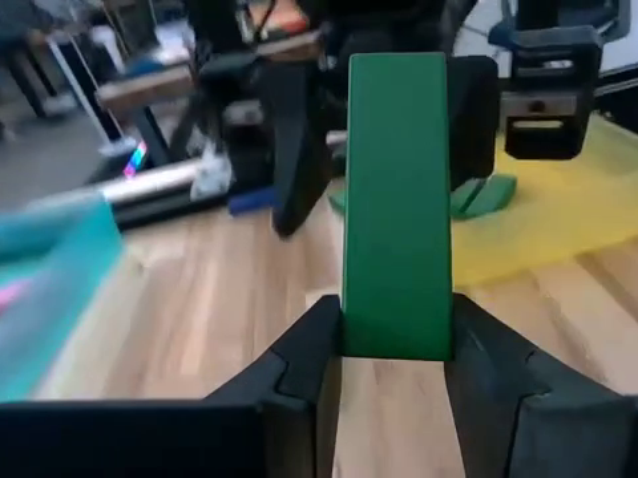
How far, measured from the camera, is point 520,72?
0.175 meters

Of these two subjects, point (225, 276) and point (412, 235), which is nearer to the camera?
point (412, 235)

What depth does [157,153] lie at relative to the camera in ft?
5.381

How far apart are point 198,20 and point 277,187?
1.143 ft

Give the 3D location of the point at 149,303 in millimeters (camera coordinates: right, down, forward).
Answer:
(-162, 62, 425)

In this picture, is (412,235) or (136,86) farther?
(136,86)

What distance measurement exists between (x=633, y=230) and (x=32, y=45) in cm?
576.3

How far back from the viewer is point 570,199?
295 mm

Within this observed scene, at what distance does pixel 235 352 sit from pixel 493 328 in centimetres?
28.5

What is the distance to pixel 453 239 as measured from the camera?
0.999 ft

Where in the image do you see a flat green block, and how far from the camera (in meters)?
(396, 218), 0.093 meters

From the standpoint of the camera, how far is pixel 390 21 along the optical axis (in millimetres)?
199

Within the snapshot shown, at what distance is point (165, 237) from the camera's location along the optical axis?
52.7cm

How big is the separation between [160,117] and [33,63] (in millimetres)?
4237

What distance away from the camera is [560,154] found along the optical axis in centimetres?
18.8

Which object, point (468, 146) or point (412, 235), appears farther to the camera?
point (468, 146)

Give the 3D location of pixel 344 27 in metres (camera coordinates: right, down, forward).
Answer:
(0.013, -0.101, 0.204)

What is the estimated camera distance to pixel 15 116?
505.8 cm
